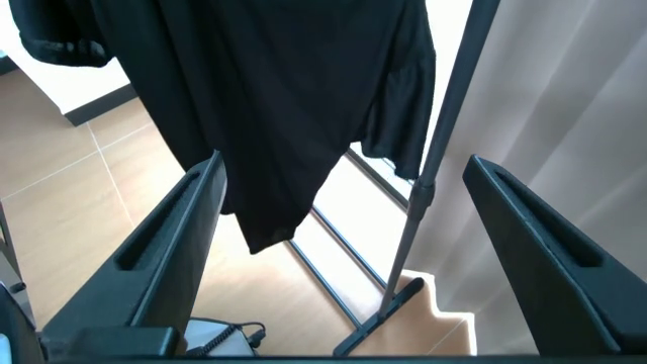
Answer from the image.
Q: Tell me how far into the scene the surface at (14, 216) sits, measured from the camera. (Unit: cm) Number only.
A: 135.7
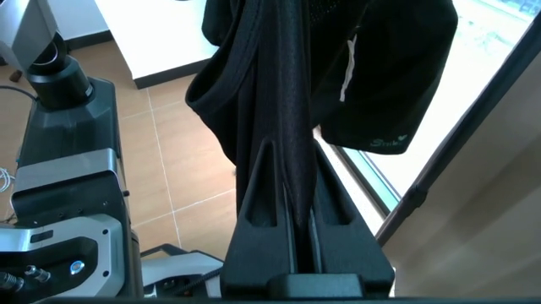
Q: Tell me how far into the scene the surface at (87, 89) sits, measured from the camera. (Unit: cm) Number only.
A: 50.6
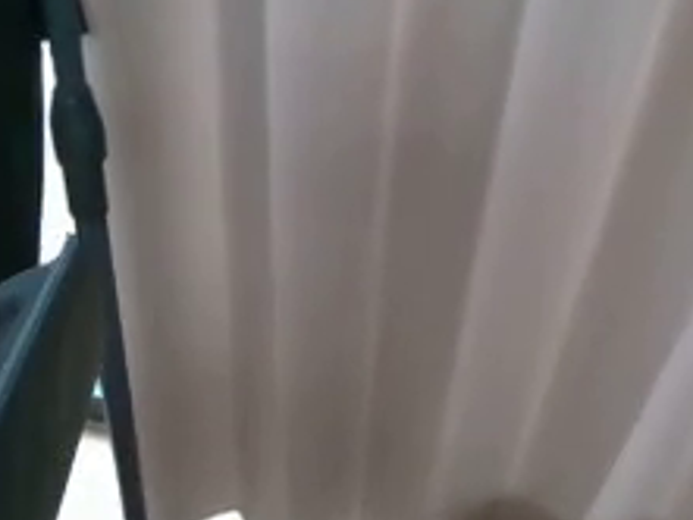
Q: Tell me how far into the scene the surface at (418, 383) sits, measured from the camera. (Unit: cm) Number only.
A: 105.5
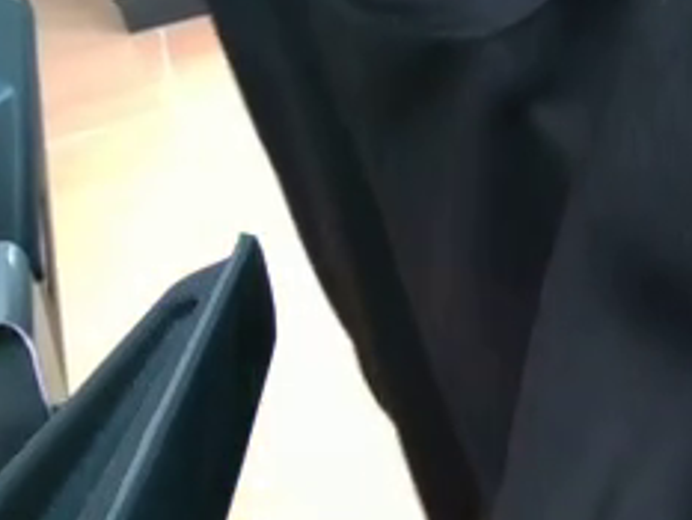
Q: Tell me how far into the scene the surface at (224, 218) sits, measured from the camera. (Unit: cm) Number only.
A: 163.6
